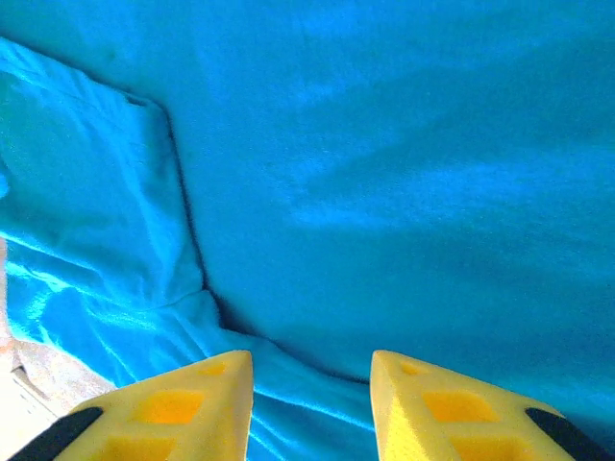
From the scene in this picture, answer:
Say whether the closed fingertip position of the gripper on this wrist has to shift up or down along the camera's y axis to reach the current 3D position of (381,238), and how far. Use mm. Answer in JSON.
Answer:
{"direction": "up", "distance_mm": 32}

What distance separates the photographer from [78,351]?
272 mm

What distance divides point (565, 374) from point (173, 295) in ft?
0.479

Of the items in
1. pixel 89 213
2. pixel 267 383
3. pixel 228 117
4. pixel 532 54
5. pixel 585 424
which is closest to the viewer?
pixel 532 54

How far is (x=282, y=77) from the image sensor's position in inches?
4.36

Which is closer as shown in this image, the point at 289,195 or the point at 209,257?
the point at 289,195

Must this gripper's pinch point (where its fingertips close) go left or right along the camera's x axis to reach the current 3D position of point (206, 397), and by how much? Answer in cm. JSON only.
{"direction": "left", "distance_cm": 2.0}

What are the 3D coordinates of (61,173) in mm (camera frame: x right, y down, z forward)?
(-133, -29, 198)

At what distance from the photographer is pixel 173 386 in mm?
71

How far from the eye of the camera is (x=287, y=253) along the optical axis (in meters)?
0.133

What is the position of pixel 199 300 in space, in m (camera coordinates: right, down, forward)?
(-0.049, 0.032, 0.162)

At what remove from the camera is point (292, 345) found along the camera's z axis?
147 mm

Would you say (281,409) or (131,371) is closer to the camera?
(281,409)

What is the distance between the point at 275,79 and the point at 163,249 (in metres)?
0.091

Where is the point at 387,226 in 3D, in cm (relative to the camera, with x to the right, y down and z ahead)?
(2.2, 0.0, 10.9)

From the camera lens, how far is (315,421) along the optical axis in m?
0.154

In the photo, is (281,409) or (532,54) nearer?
(532,54)

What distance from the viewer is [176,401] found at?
7.1cm

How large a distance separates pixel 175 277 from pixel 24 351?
1.299 ft

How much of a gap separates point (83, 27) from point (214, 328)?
5.29 inches

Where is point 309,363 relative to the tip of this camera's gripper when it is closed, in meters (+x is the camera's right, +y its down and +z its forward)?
(-0.001, 0.018, 0.052)

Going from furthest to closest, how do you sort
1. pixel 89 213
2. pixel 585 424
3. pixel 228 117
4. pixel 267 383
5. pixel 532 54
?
1. pixel 89 213
2. pixel 267 383
3. pixel 228 117
4. pixel 585 424
5. pixel 532 54

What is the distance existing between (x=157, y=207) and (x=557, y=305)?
141mm

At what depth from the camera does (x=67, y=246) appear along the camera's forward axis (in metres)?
0.209

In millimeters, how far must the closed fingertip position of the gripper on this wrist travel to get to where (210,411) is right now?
35

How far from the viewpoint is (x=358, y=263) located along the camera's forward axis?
0.118m
